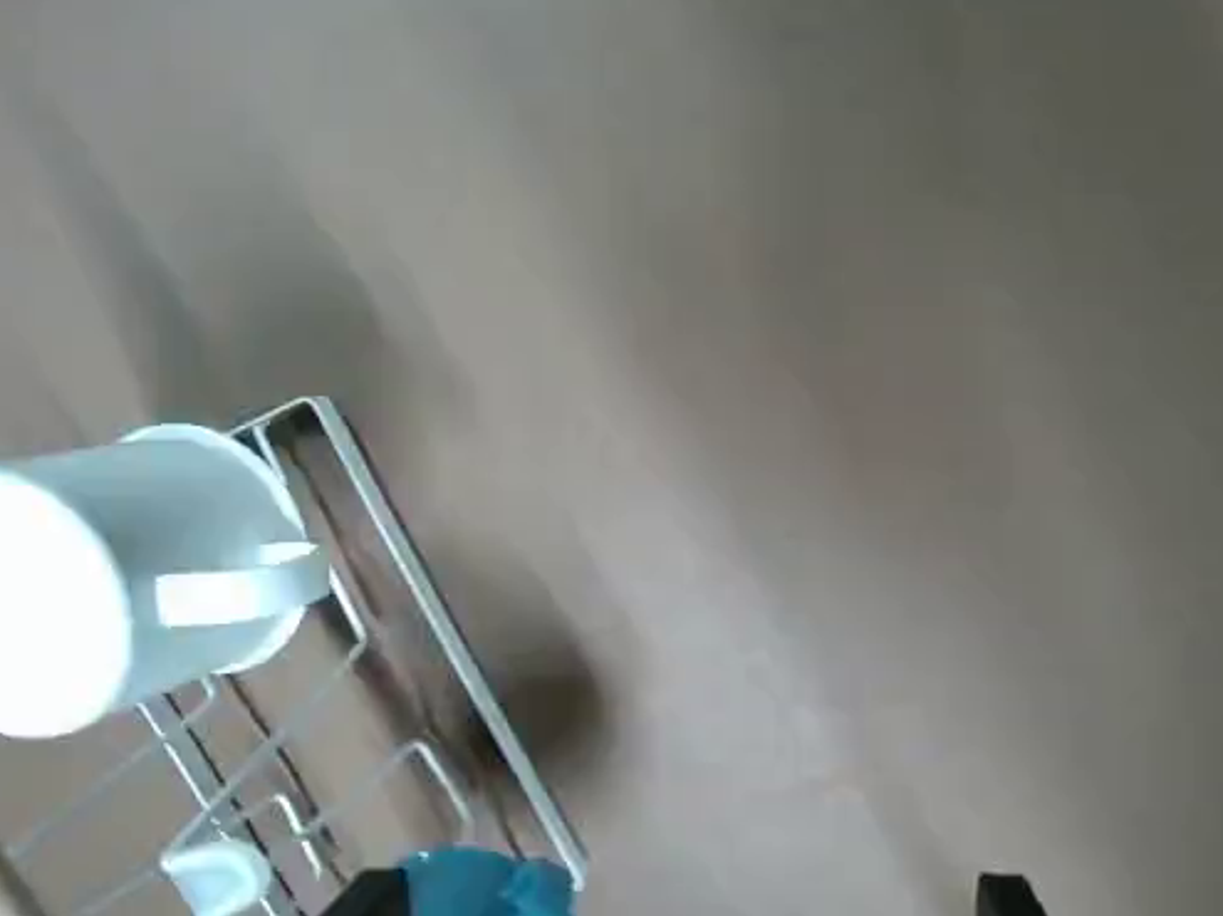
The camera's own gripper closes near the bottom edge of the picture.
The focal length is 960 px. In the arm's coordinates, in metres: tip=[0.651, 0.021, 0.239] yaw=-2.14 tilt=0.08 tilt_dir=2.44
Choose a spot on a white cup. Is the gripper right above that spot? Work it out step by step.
White cup: pixel (115, 575)
Spot straight below the gripper: (744, 585)
Gap right in the image ~ -0.141 m
Gap up in the image ~ 0.038 m
Image right, in the arm's axes = (cos(yaw), sin(yaw)) = (cos(-2.14), sin(-2.14)) = (-0.539, -0.842)
Image up, in the arm's axes = (-sin(yaw), cos(yaw)) = (0.842, -0.539)
Move = gap right * image right + gap up * image up = -0.141 * (-0.539, -0.842) + 0.038 * (0.842, -0.539) = (0.108, 0.098) m
New position = tip + move = (0.651, 0.021) + (0.108, 0.098) = (0.759, 0.119) m
Distance to move = sqrt(0.108**2 + 0.098**2) = 0.146 m
Lined up (within 0.02 m)? 0.146 >= 0.02, so no
